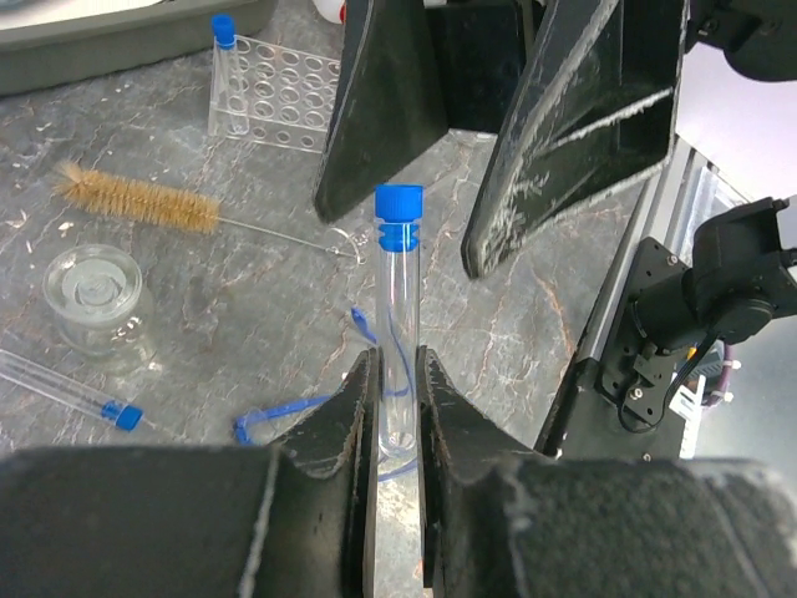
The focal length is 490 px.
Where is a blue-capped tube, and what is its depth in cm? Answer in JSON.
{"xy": [400, 202], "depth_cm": 12.6}
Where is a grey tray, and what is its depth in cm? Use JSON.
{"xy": [47, 55], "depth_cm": 29.8}
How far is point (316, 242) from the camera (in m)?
0.369
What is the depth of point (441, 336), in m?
0.381
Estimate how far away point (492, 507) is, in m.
0.041
